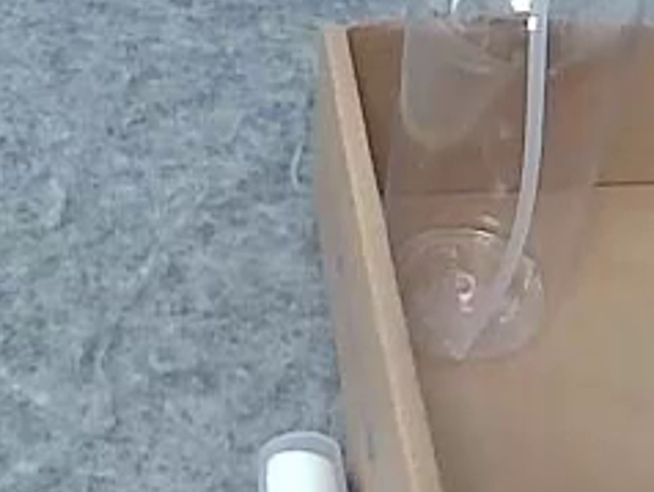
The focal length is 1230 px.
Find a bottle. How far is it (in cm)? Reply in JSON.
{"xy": [526, 1], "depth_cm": 23.3}
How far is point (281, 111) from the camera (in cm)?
35.6
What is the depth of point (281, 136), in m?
0.35
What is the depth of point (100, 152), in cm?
33.9
